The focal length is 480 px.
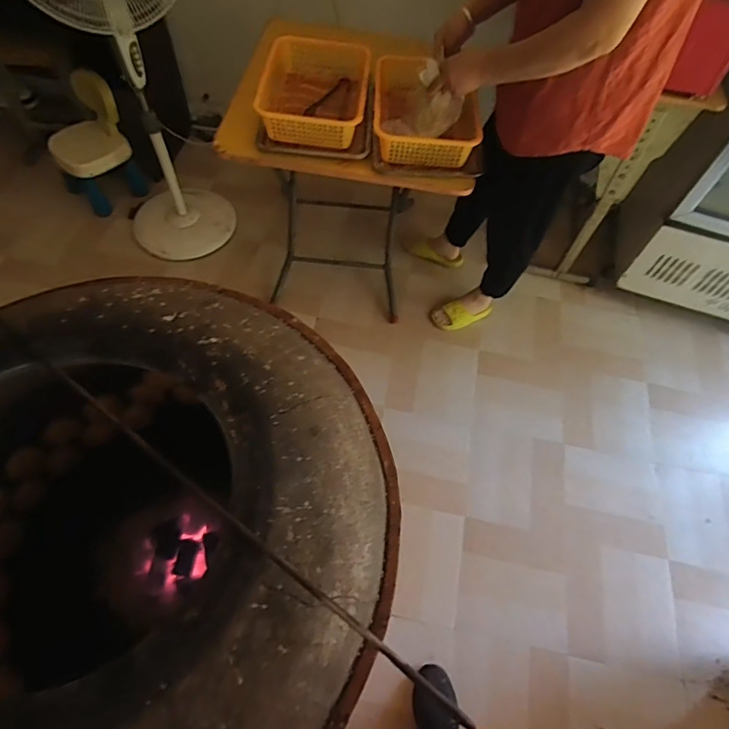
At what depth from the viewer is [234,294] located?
32.23 inches

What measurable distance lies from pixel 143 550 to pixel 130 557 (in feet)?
0.093

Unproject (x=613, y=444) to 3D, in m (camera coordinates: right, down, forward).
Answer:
(0.834, 0.267, 1.608)

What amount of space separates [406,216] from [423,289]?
17.17 inches

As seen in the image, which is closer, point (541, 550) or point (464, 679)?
point (464, 679)

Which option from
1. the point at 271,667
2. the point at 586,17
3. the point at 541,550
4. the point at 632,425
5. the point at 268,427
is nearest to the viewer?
the point at 271,667

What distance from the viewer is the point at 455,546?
1410 mm

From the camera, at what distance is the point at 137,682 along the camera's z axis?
1.480 feet

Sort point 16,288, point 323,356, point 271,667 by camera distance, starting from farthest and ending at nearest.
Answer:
1. point 16,288
2. point 323,356
3. point 271,667

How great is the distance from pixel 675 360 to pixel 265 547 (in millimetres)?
1892

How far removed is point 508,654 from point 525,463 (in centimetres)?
53.8

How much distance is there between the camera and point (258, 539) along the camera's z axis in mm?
520

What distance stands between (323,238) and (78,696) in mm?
1875

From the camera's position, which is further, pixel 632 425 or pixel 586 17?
pixel 632 425

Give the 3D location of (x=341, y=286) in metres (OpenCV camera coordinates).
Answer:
(-0.088, -0.303, 1.863)

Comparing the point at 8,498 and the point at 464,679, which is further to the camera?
the point at 464,679

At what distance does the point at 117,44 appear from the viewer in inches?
55.92

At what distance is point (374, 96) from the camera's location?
1.248m

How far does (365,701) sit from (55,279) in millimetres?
1861

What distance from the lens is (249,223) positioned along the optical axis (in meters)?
2.031

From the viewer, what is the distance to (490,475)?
4.940 ft

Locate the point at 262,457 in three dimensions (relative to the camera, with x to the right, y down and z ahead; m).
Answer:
(-0.122, 0.112, 0.576)

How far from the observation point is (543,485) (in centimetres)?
152.3
